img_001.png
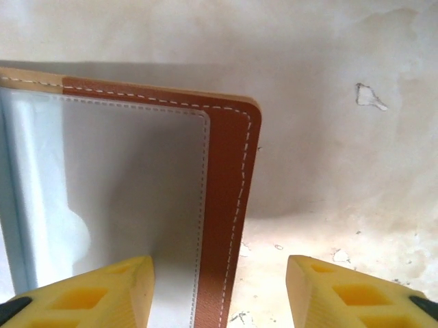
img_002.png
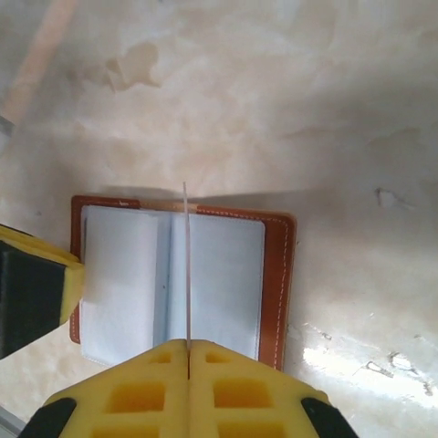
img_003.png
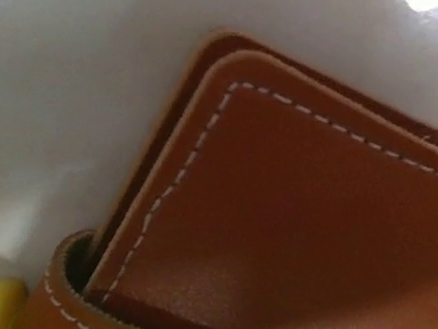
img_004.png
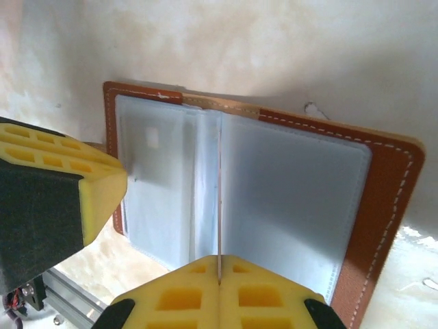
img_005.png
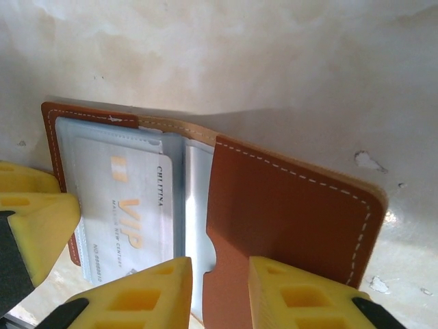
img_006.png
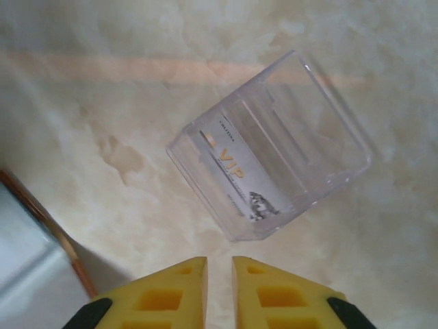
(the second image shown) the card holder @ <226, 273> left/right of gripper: right
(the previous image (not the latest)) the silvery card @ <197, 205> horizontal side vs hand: left
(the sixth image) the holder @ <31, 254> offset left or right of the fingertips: left: 153 mm
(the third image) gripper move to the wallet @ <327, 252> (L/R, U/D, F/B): right: 5 mm, up: 21 mm, back: 9 mm
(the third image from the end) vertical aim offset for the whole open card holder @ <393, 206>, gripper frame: up: 18 mm
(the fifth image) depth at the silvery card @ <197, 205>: 119 mm
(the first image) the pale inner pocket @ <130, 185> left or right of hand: left
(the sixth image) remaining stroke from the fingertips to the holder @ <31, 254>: 96 mm
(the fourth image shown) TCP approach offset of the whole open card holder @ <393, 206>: 12 mm
